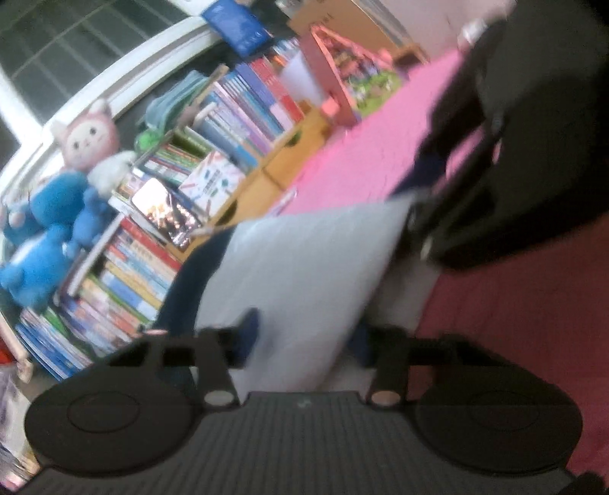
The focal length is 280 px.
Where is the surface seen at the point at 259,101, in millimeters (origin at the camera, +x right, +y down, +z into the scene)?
(-111, -362, 639)

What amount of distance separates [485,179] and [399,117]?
0.396 metres

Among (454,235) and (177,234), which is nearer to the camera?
(454,235)

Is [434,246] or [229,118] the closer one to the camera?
[434,246]

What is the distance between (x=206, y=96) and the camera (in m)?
0.578

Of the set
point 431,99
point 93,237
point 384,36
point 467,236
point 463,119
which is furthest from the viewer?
point 384,36

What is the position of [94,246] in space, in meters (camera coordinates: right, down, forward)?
(-0.403, 0.000, 0.441)

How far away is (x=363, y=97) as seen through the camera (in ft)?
1.734

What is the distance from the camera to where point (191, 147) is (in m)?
0.582

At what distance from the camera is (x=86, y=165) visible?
48.6 cm

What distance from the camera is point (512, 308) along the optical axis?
0.336ft

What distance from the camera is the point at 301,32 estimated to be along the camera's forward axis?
0.596 m

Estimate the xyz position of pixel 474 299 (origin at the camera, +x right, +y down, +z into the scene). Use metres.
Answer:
(0.086, 0.026, 0.123)

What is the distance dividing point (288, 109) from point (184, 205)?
36.1 centimetres

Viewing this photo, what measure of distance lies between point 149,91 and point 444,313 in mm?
857

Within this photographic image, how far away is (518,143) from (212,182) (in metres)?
0.549

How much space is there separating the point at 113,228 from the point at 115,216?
0.184ft

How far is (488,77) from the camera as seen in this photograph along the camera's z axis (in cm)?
8.7

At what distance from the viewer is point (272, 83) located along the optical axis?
64.7cm

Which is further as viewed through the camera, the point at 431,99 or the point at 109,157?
the point at 109,157

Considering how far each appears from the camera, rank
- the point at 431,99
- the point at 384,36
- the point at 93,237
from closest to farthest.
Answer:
the point at 431,99
the point at 93,237
the point at 384,36

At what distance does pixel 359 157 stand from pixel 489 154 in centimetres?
35.3

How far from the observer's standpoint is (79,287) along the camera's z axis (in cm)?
41.5
